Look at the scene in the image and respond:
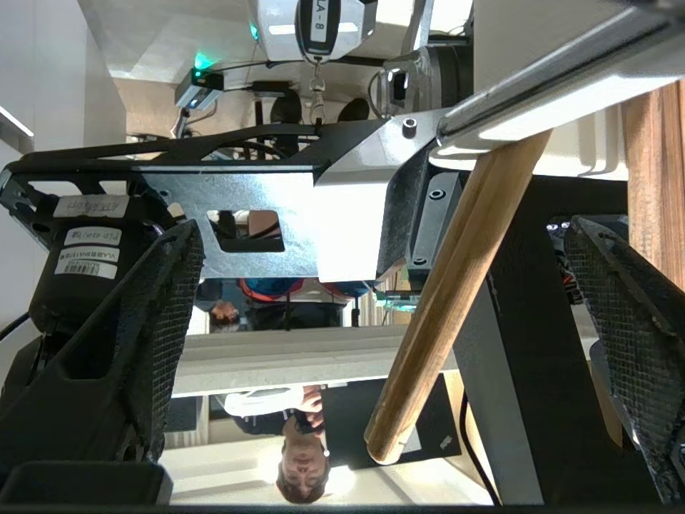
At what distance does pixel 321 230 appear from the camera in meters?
0.352

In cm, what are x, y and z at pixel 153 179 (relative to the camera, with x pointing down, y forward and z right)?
(-5.4, 32.6, -13.3)

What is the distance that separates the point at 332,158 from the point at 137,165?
0.446ft

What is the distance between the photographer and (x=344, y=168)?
313 millimetres

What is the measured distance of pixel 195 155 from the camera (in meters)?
0.322

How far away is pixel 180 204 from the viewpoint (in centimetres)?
34.4

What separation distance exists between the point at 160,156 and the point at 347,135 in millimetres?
132

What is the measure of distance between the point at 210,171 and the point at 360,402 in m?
0.937

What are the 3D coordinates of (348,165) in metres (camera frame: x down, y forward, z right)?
(-0.062, 0.313, 0.004)

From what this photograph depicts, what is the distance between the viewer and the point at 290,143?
33.1 cm

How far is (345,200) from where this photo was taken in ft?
1.068

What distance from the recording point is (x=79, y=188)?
34.0 centimetres

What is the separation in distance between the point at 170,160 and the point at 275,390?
31.75 inches

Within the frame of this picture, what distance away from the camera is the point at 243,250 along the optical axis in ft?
1.238

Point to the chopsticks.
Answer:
(451, 308)
